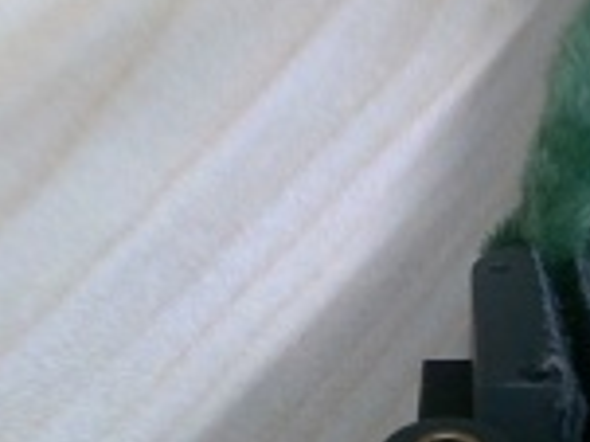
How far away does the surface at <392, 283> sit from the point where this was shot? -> 129 mm
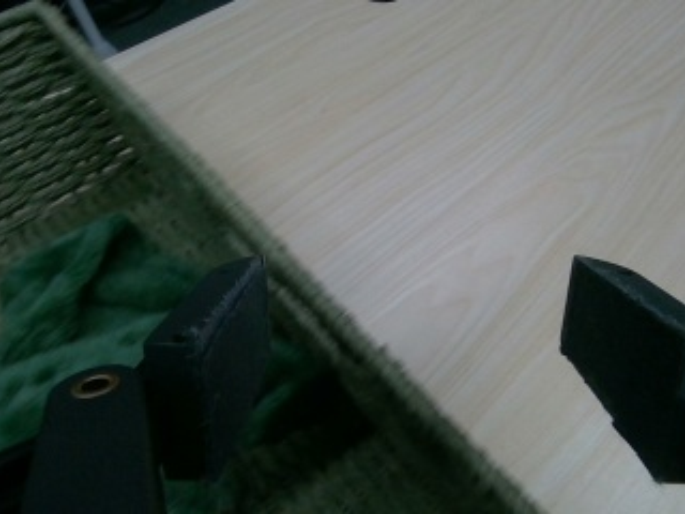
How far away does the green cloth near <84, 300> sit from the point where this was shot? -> 253 mm
